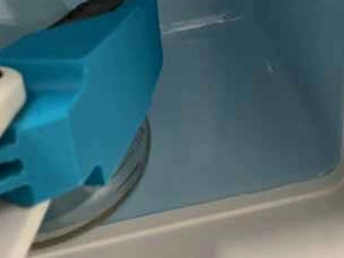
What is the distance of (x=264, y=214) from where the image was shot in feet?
0.572

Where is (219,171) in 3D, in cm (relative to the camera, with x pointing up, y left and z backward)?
(-1.6, -1.9, -19.0)

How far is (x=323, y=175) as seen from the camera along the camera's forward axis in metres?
0.180

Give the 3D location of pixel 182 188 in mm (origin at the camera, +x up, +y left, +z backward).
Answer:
(-22, -4, -187)

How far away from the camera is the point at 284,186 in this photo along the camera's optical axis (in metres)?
0.180

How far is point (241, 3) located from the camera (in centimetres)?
25.7

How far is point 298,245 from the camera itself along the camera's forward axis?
0.542 feet

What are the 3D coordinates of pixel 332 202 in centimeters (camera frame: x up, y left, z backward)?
(-2.6, -5.6, -17.0)

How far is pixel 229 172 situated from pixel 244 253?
3.3cm

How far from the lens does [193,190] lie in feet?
0.609

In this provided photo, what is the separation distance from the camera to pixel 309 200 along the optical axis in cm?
17.5

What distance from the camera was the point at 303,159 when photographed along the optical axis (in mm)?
186

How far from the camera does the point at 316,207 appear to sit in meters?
0.172
